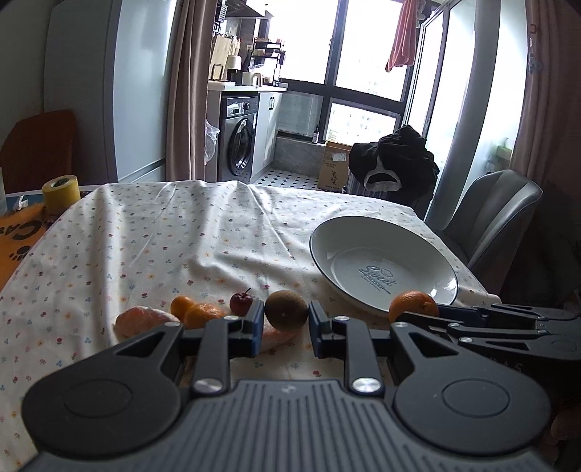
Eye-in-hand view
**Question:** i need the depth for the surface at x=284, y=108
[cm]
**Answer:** 263.5 centimetres

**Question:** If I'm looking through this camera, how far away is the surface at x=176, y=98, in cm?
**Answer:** 99.6 centimetres

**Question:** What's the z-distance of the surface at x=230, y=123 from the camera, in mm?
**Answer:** 1587 millimetres

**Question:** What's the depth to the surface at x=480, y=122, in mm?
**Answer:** 930 millimetres

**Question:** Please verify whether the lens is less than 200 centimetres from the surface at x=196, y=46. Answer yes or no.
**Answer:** Yes

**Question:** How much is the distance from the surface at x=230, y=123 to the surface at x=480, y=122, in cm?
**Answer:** 144.0 centimetres

